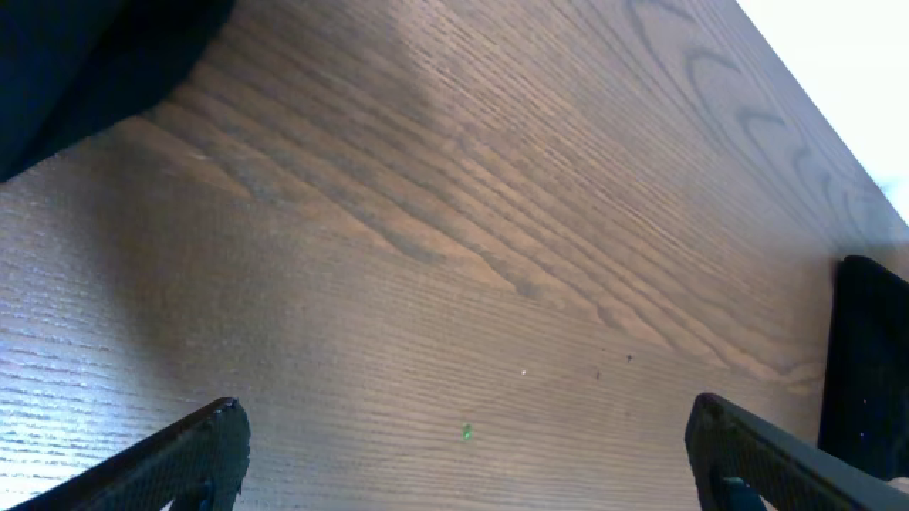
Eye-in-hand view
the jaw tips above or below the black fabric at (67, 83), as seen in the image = Below.
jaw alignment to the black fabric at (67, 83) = Left by 11.0 cm, then up by 5.9 cm.
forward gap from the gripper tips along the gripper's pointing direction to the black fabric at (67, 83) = 6.6 cm.
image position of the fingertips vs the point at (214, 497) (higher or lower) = Higher.
